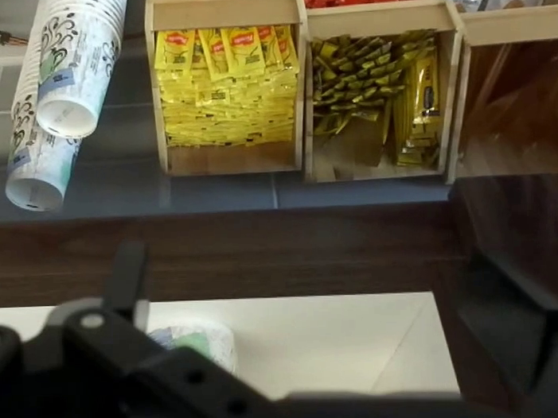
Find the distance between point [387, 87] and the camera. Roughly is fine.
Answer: 0.68m.
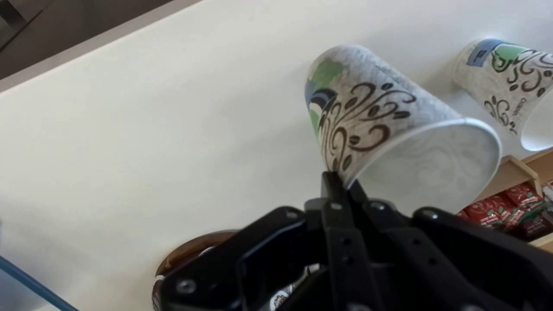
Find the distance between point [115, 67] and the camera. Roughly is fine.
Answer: 0.27m.
